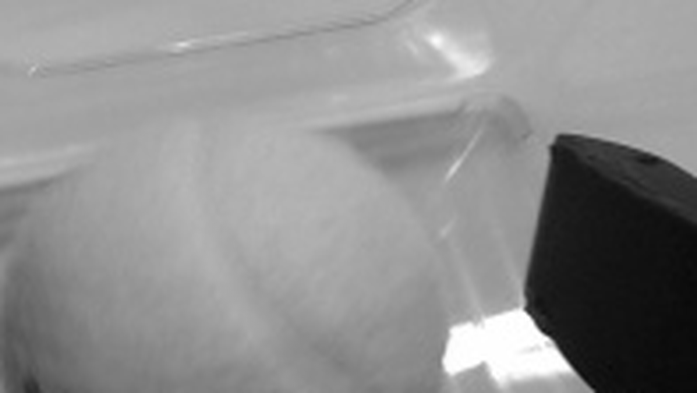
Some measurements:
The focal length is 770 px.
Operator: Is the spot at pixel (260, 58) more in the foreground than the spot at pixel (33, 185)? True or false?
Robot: False.
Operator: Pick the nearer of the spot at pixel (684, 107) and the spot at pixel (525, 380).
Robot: The spot at pixel (525, 380) is closer to the camera.
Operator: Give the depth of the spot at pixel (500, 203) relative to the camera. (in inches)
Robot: Approximately 7.3 inches.
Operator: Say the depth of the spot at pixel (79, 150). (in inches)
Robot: The spot at pixel (79, 150) sits about 6.9 inches away.
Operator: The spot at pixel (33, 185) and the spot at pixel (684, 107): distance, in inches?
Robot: Close to 6.2 inches.
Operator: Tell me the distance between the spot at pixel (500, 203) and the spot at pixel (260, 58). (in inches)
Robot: It's about 2.7 inches.
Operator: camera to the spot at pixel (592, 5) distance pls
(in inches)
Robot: 8.7 inches, roughly.
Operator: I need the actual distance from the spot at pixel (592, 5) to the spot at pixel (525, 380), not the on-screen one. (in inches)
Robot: Approximately 4.2 inches.
